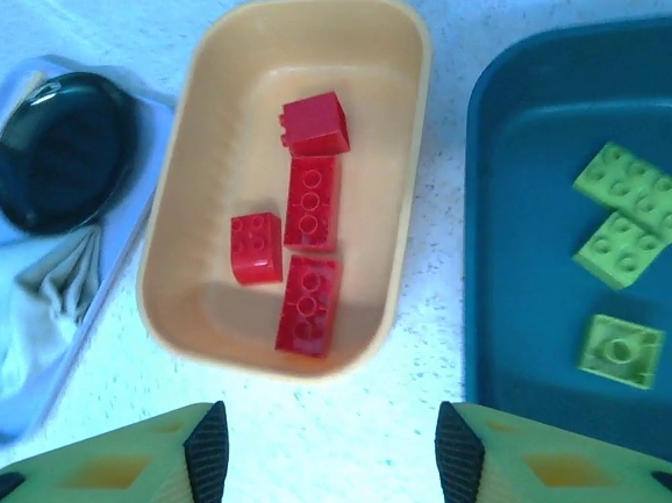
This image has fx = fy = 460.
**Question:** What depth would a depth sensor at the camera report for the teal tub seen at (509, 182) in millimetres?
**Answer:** 300

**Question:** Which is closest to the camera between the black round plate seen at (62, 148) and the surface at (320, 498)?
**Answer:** surface at (320, 498)

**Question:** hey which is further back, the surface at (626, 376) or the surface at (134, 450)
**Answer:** surface at (626, 376)

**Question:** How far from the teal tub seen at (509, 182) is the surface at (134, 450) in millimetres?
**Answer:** 283

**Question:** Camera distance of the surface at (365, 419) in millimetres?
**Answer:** 293

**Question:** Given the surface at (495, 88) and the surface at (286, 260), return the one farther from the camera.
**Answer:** surface at (286, 260)

